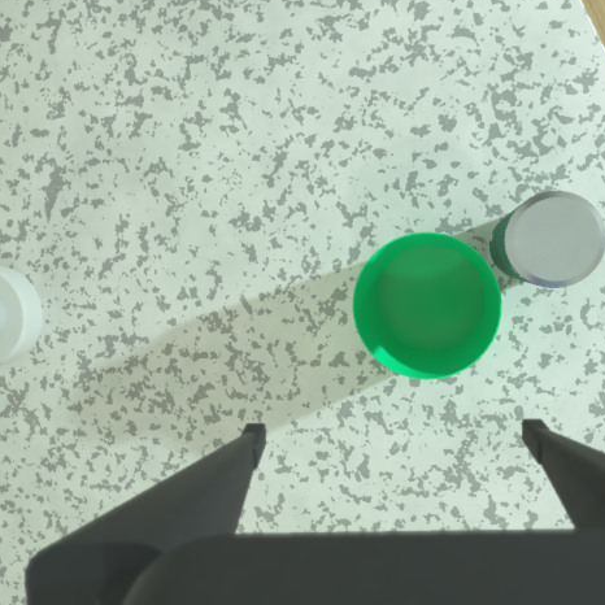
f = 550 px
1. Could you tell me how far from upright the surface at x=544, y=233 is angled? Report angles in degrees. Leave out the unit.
90
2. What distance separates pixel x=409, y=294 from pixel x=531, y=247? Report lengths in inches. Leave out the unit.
6.1
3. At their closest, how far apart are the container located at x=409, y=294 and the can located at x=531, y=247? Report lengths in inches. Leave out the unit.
0.3
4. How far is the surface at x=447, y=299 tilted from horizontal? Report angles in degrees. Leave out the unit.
0
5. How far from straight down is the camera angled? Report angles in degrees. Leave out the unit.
16
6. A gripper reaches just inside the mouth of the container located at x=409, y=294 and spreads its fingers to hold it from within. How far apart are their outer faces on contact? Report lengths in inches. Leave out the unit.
3.8
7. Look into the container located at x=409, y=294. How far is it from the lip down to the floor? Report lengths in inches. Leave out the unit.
3.0
